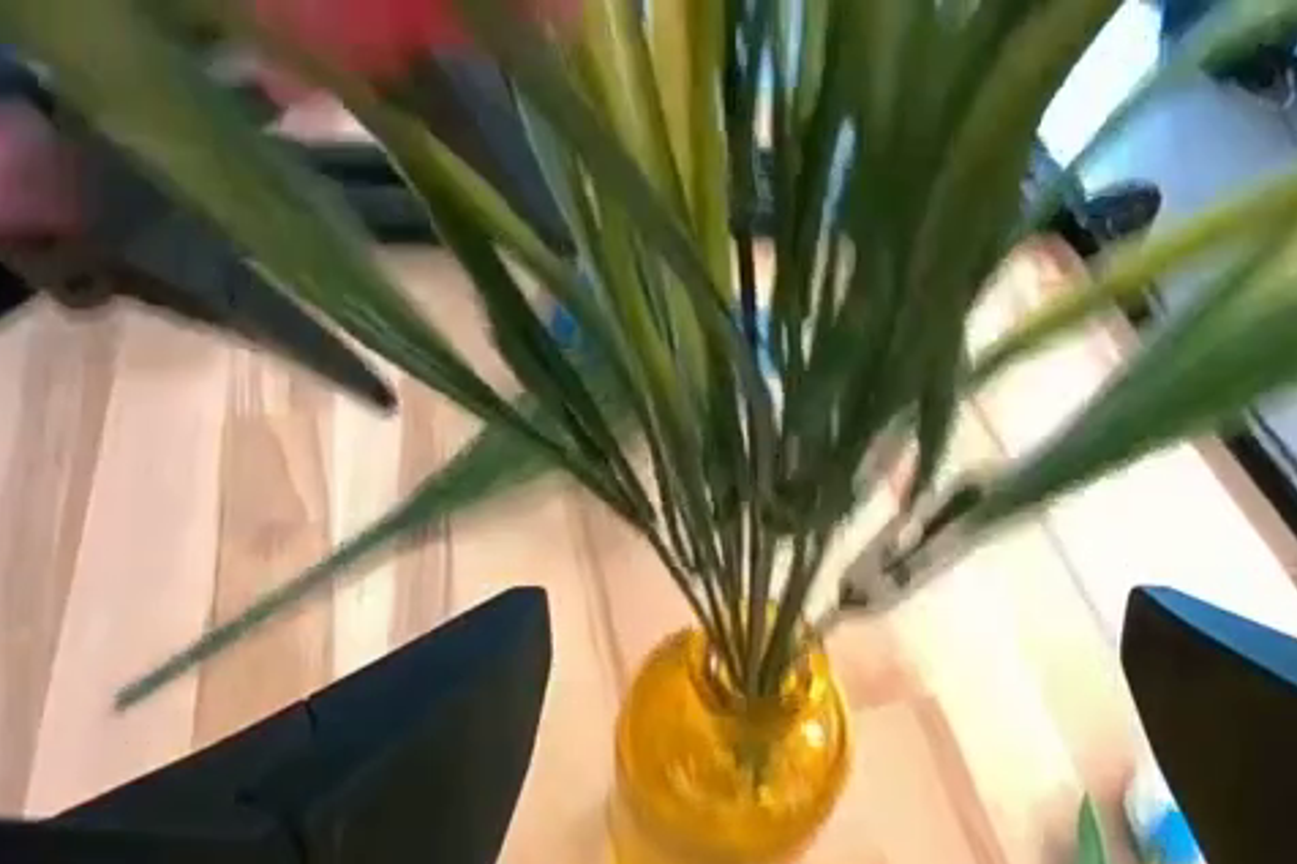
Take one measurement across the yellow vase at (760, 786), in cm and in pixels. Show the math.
Physical size ≈ 5.8 cm
Opposite edges: (616, 776), (839, 793)
Apparent size = √((839 − 616)² + (793 − 776)²) = 224 px
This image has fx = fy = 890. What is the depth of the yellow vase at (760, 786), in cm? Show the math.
Depth = focal length × physical size ÷ apparent size = 890 × 5.8 ÷ 224 = 23.0 cm
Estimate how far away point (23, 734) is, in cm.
28.2
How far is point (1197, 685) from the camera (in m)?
0.091
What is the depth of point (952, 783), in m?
0.333
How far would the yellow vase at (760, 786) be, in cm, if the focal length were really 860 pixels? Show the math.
Depth = focal length × physical size ÷ apparent size = 860 × 5.8 ÷ 224 = 22.3 cm
